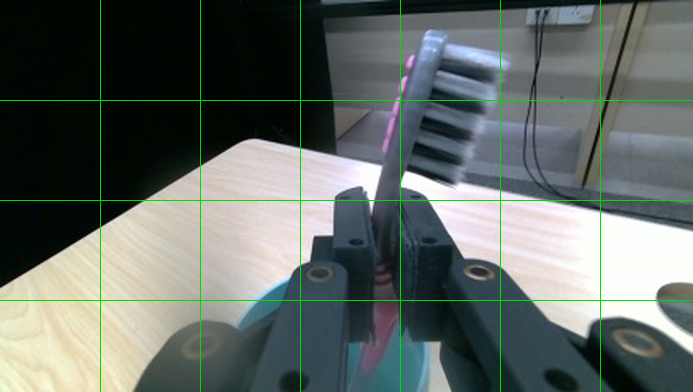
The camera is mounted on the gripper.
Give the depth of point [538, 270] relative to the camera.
281 millimetres
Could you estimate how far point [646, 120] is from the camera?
1110 millimetres
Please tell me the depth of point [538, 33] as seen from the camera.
1120 millimetres
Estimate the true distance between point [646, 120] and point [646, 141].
485 millimetres
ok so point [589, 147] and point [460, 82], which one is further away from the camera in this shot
point [589, 147]
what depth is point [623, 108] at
1124 millimetres
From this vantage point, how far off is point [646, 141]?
1480 millimetres
